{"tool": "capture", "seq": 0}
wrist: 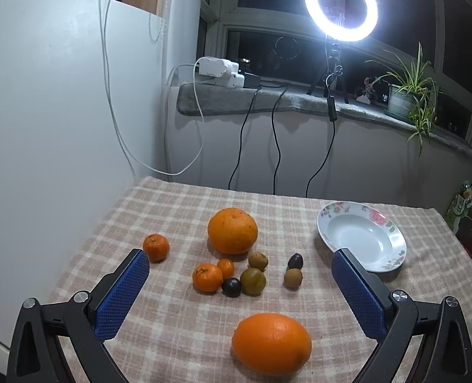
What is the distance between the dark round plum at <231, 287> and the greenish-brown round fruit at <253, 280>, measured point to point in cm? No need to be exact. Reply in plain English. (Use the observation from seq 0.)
It's about 3 cm.
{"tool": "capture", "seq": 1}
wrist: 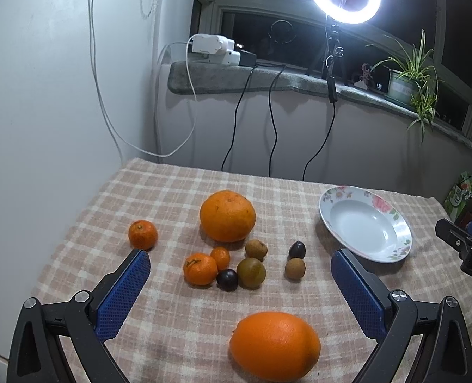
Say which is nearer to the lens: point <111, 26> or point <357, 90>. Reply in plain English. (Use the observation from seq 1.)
Point <111, 26> is closer to the camera.
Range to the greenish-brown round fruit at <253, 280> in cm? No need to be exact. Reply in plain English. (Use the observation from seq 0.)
Roughly 25 cm from the viewpoint.
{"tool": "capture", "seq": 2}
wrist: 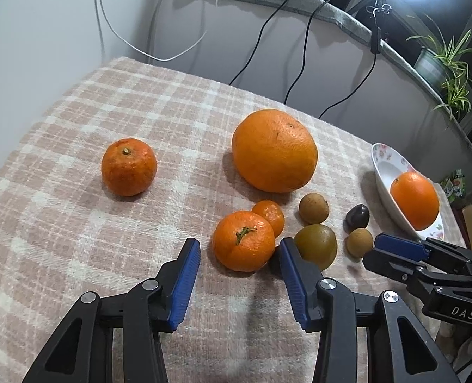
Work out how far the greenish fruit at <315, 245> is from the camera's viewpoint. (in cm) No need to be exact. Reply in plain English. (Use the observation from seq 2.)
The depth is 13 cm.
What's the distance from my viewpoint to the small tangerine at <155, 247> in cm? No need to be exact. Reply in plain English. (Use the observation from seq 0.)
Roughly 28 cm from the viewpoint.
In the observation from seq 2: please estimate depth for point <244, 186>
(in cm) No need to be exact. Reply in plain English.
Looks like 18 cm.
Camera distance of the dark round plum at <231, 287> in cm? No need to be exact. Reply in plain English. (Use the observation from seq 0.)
Depth: 25 cm.
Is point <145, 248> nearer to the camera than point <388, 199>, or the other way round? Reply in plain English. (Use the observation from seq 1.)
Point <145, 248> is nearer.
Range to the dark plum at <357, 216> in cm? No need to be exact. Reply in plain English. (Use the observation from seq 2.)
Its depth is about 18 cm.
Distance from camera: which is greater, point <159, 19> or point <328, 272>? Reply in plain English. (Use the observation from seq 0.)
Point <159, 19> is further away.
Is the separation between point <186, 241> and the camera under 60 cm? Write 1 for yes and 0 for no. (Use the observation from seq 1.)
1
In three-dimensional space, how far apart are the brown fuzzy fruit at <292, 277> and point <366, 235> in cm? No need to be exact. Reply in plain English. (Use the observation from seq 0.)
Approximately 19 cm.
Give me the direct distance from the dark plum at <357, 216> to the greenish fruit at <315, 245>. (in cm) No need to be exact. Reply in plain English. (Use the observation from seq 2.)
About 7 cm, straight-line.
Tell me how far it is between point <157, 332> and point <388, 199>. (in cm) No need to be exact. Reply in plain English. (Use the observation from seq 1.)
I'd say 51 cm.
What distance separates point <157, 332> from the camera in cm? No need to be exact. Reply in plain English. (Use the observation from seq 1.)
Close to 17 cm.
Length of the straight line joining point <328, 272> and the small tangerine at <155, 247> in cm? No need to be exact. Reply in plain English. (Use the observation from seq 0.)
It comes to 25 cm.
